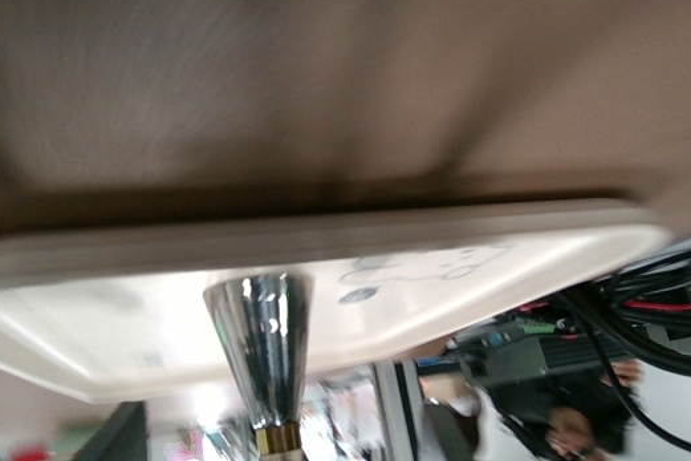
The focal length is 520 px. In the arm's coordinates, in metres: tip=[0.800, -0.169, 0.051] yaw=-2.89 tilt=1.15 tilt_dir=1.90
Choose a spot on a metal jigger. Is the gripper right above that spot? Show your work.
Metal jigger: at (260, 311)
Where the gripper would land: (283, 438)
Error right in the picture: about 0.000 m
Error up in the picture: about 0.006 m
Picture right, in the arm's axes = (cos(yaw), sin(yaw)) = (cos(-2.89), sin(-2.89)) = (-0.969, -0.249)
Picture up, in the arm's axes = (-sin(yaw), cos(yaw)) = (0.249, -0.969)
Move = error right * picture right + error up * picture up = 0.000 * (-0.969, -0.249) + 0.006 * (0.249, -0.969) = (0.001, -0.006) m
Goal = tip + move = (0.800, -0.169) + (0.001, -0.006) = (0.801, -0.175) m
Distance to move = sqrt(0.001^2 + (-0.006)^2) = 0.006 m
Lined up (within 0.02 m)? 0.006 < 0.02, so yes
